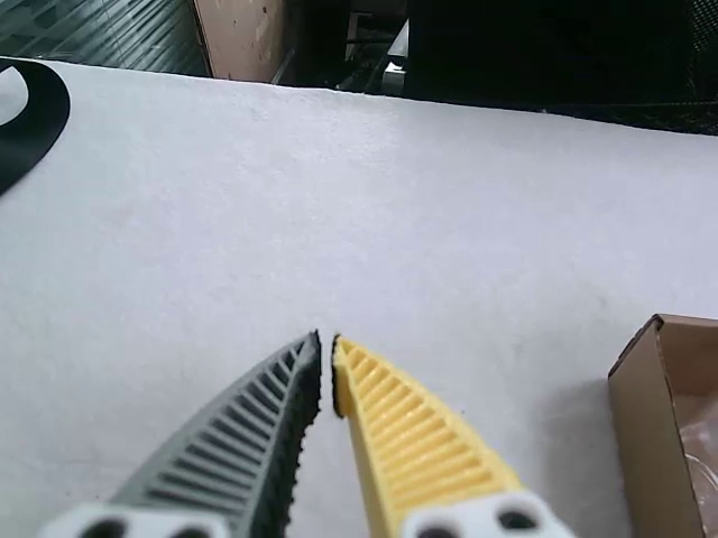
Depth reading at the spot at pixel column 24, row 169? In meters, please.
0.344 m
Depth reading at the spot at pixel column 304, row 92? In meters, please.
0.429 m
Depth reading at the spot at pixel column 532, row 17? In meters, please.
0.483 m
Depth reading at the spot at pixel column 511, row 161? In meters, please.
0.369 m
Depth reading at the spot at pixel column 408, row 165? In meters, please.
0.364 m
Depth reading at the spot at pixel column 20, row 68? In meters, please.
0.417 m
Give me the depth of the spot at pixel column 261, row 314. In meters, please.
0.270 m
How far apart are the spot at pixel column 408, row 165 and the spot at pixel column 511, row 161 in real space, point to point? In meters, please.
0.075 m
